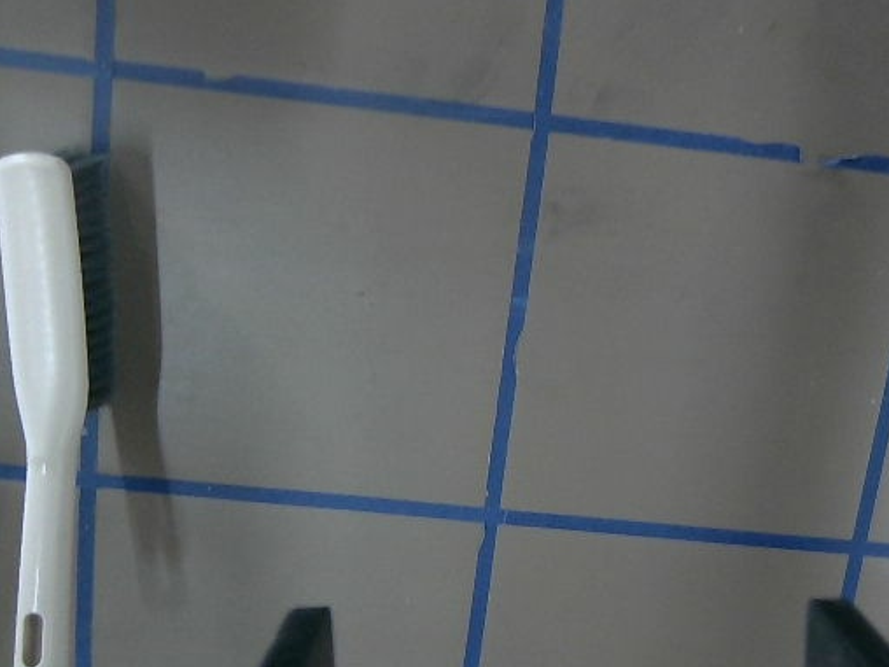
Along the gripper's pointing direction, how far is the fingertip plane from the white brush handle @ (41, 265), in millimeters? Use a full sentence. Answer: Only counting the approach direction, the white brush handle @ (41, 265) is forward of the fingertip plane by 259 millimeters.
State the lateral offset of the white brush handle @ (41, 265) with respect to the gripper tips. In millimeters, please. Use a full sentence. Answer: In the left-right direction, the white brush handle @ (41, 265) is displaced from the claw by 249 millimeters left.
